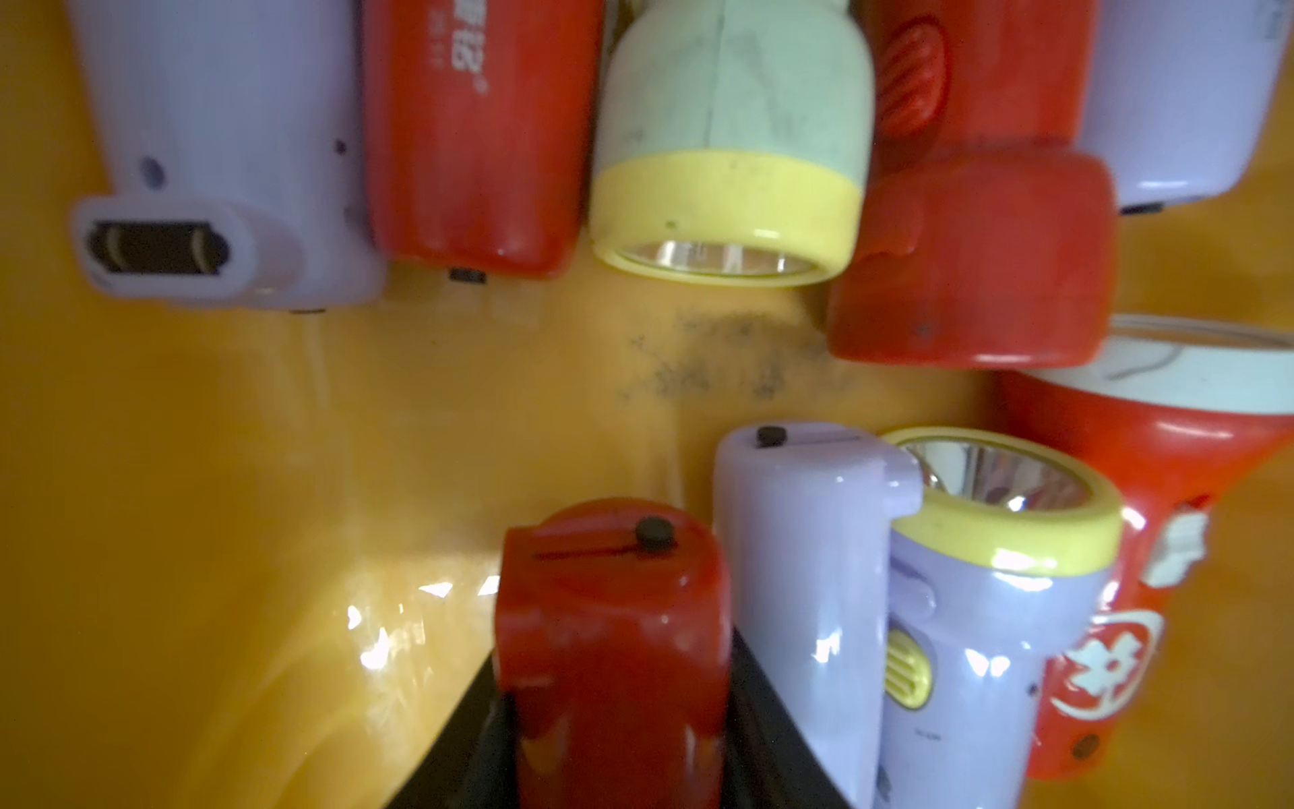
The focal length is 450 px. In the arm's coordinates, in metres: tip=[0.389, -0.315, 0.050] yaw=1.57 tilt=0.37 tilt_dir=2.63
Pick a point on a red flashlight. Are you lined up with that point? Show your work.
Red flashlight: at (613, 611)
Where the gripper would land: (629, 649)
Error right in the image ≈ -0.007 m
Error up in the image ≈ 0.025 m
Image right, in the arm's axes = (cos(yaw), sin(yaw)) = (cos(1.57), sin(1.57)) = (0.001, 1.000)
Image up, in the arm's axes = (-sin(yaw), cos(yaw)) = (-1.000, 0.001)
Move = error right × image right + error up × image up = -0.007 × (0.001, 1.000) + 0.025 × (-1.000, 0.001) = (-0.025, -0.007) m
New position = tip + move = (0.389, -0.315) + (-0.025, -0.007) = (0.364, -0.322) m
Distance to move = √((-0.025)² + (-0.007)²) = 0.026 m
Lined up (within 0.02 m)? 0.026 ≥ 0.02, so no
